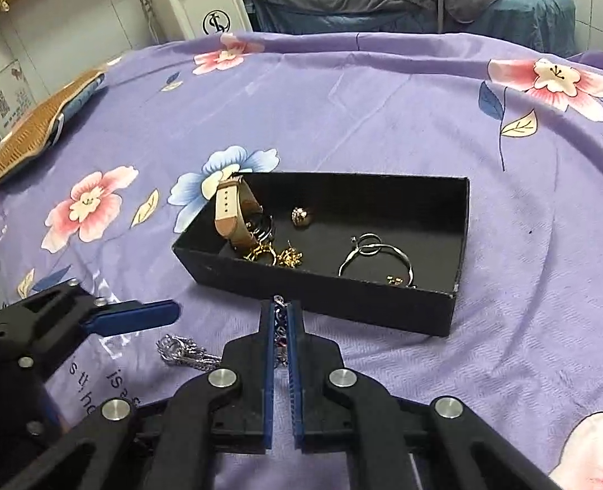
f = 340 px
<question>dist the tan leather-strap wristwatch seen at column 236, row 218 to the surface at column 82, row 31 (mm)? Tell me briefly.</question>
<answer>Best guess: 1993 millimetres.</answer>
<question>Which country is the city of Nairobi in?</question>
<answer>Nairobi is in Kenya.</answer>
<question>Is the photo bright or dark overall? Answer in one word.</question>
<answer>Bright</answer>
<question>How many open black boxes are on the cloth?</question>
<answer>There is one open black box on the cloth.</answer>
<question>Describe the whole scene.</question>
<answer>A black open box holding a watch and several pieces of jewelry sits on a purple cloth printed with flowers. In front of it, a dark gripper with blue-edged fingers holds a silver chain, part of which lies on the cloth. Part of another dark robotic device with a blue tip is visible on the left, and a woven item lies near the far left edge.</answer>
